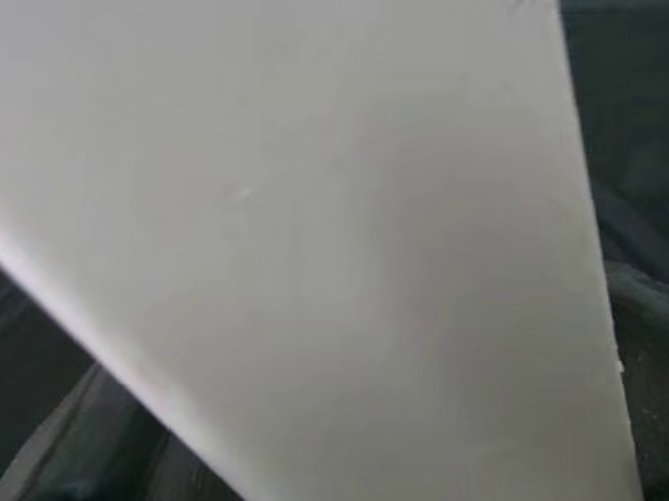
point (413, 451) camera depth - 6.1 cm.
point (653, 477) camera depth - 7.1 cm.
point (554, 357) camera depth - 5.9 cm.
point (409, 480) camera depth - 6.2 cm.
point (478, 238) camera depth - 5.5 cm.
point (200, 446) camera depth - 6.0 cm.
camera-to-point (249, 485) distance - 6.0 cm.
